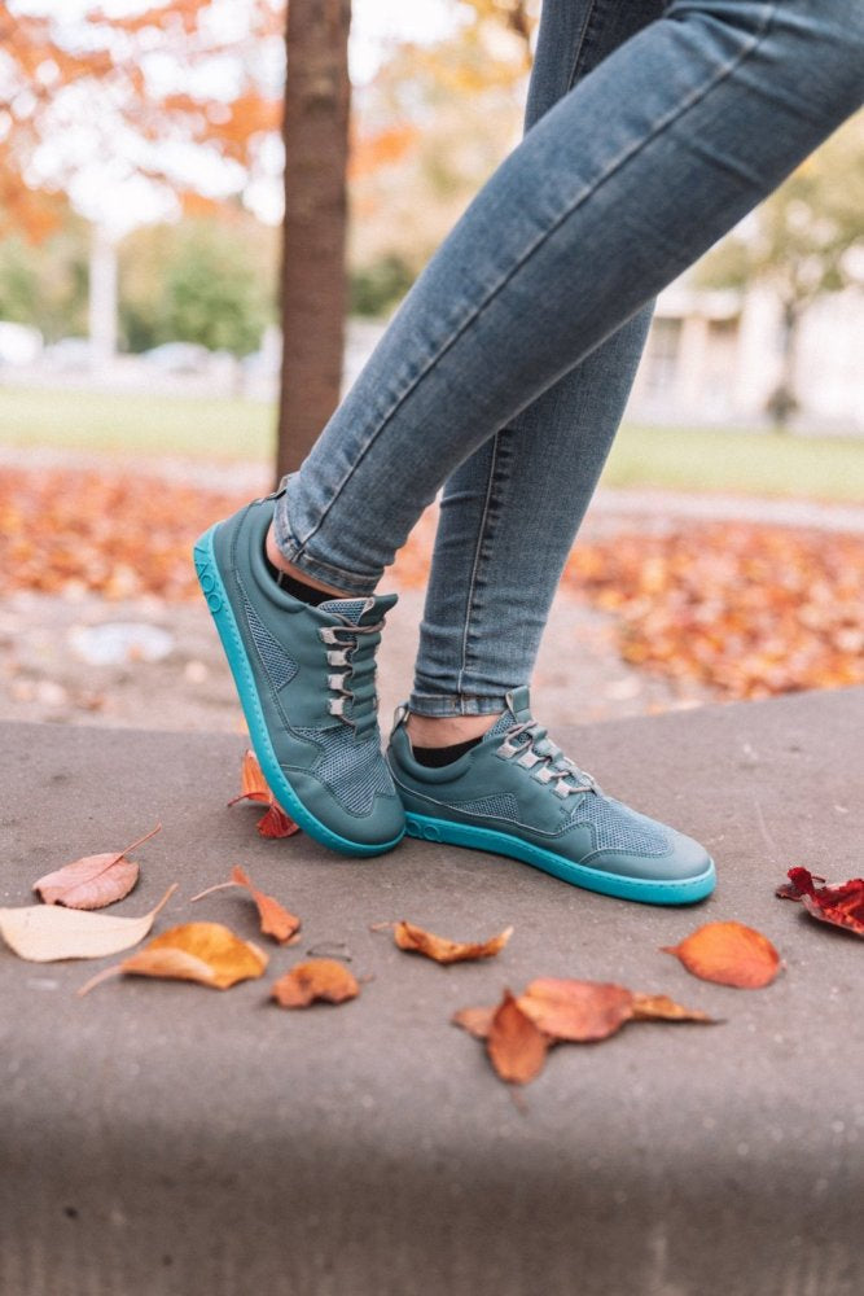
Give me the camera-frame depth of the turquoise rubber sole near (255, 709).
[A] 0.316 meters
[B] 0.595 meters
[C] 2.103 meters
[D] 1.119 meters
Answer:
D
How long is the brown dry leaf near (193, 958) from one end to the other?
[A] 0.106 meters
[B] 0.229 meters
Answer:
A
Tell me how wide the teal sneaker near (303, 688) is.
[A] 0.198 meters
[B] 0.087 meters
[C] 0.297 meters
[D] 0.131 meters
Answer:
B
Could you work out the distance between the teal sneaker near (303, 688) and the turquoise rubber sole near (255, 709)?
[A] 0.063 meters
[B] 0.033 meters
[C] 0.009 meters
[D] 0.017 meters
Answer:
B
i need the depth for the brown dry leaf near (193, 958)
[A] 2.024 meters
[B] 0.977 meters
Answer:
B
